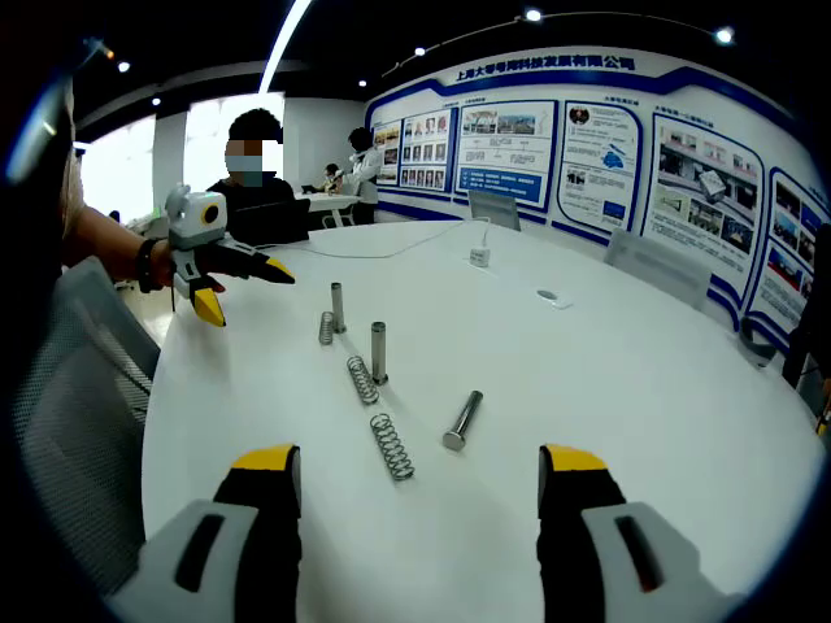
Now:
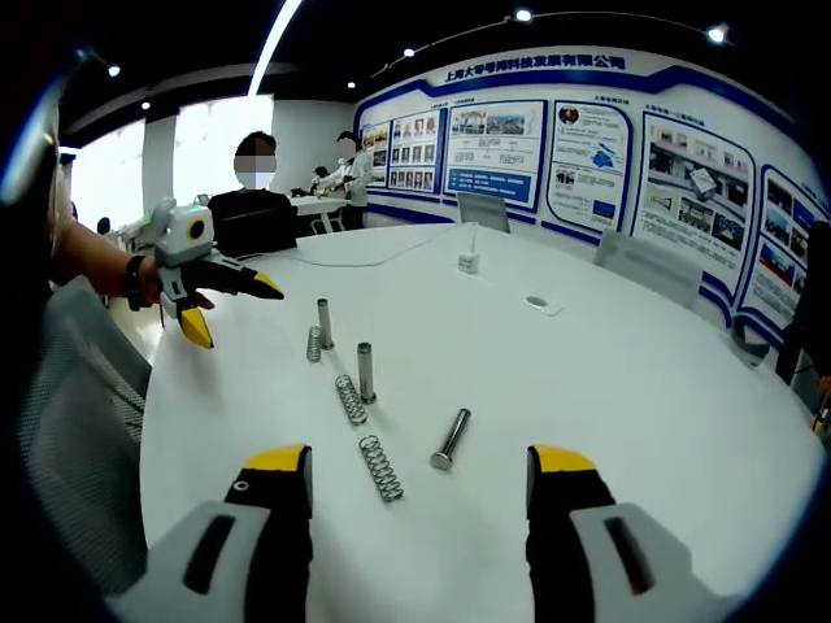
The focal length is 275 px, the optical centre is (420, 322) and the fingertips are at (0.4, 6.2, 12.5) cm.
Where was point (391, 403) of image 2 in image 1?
[401, 385]
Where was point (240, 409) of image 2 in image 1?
[250, 388]
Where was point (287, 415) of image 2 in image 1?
[296, 397]
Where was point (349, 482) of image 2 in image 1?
[359, 461]
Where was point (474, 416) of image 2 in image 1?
[485, 399]
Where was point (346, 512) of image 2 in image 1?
[353, 492]
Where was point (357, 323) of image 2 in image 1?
[369, 309]
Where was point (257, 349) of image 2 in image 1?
[269, 331]
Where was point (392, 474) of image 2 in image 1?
[403, 452]
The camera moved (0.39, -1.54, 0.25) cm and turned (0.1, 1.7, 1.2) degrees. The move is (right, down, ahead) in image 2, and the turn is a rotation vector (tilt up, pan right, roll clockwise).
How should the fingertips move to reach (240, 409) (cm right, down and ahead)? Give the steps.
Same point in image 1: (250, 388)
Lens distortion: too large to triangulate
Estimated depth ≈ 20.2 cm
Right of the camera ≈ -16.3 cm
Down from the camera ≈ 7.9 cm
Offset = (right, down, depth) - fingertips = (-16.3, 7.9, 20.2) - (0.4, 6.2, 12.5) = (-16.7, 1.7, 7.7) cm
Is that point where the fingertips would close? no
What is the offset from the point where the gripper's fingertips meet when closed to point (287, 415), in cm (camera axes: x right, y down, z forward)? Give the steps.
Same point in image 1: (296, 397)
Lens distortion: too large to triangulate
Estimated depth ≈ 20.7 cm
Right of the camera ≈ -11.4 cm
Down from the camera ≈ 8.0 cm
Offset = (right, down, depth) - fingertips = (-11.4, 8.0, 20.7) - (0.4, 6.2, 12.5) = (-11.8, 1.8, 8.2) cm
Is that point where the fingertips would close? no
